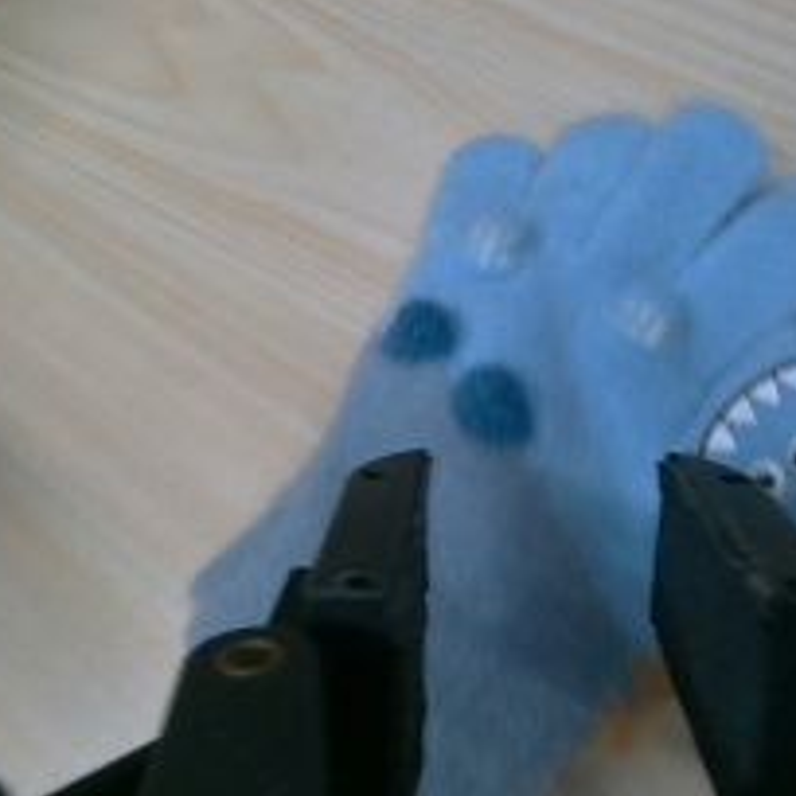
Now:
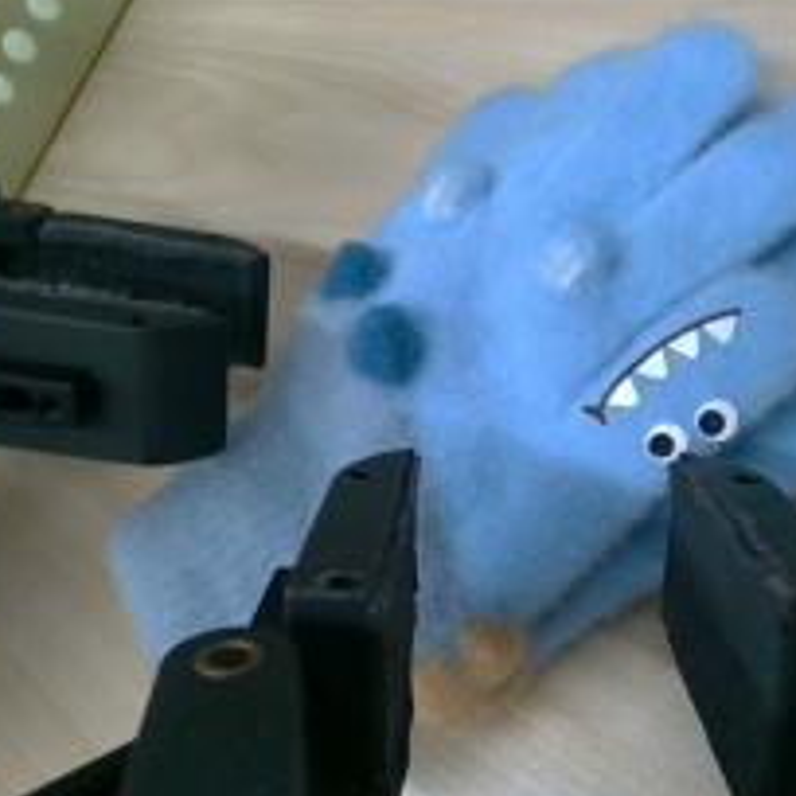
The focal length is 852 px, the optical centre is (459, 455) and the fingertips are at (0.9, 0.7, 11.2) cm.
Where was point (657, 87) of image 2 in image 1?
[689, 160]
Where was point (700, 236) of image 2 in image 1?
[751, 296]
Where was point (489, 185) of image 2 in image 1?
[537, 239]
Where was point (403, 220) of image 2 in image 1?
[459, 270]
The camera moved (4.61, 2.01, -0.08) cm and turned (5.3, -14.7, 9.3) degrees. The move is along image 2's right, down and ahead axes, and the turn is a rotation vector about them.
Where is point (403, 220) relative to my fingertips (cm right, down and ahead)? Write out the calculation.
Match in image 1: (459, 270)
Lens distortion: small
Without the rotation = (459, 270) rotated by (-5.3, 14.7, -9.3) degrees = (655, 332)
Shift in x = 655 - 403 = 252 px
Pixels from centre = 655 - 459 = 196 px
Depth = (focal length * move right - pixels from centre * move ahead) / shift = (852 * 4.61 - 196 * (-0.08)) / 252 = (3927.72 - (-15.68)) / 252 = 3943.4 / 252 = 15.6 cm
Right of the camera = (x - centre x) * depth / focal length = (403 - 459) * 15.6 / 852 = -1.0 cm
Down from the camera = (y - centre y) * depth / focal length = (220 - 455) * 15.6 / 852 = -4.3 cm
Offset = (right, down, depth) - fingertips = (-1.0, -4.3, 15.6) - (0.9, 0.7, 11.2) = (-1.9, -5.0, 4.4) cm
Is that point where the fingertips would close? no
